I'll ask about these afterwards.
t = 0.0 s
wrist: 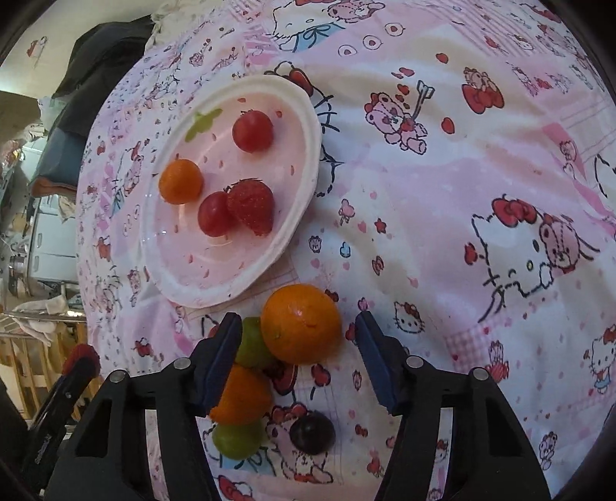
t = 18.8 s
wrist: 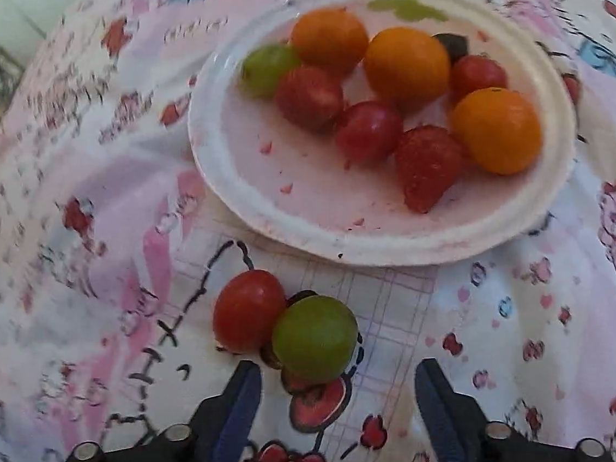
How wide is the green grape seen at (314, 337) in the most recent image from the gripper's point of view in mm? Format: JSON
{"estimate_mm": 30}

